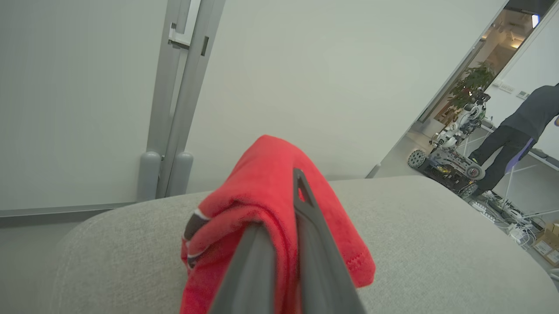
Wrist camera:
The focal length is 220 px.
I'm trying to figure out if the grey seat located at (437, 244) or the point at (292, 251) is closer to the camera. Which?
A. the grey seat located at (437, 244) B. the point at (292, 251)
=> B.
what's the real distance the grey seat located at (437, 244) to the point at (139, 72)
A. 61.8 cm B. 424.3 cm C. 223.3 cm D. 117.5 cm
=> A.
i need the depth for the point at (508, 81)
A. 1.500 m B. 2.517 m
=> B.
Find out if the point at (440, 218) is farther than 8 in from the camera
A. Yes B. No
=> A.
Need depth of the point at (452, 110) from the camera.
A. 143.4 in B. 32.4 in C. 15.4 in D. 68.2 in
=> A.
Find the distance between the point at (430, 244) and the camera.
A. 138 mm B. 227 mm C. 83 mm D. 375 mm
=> D.
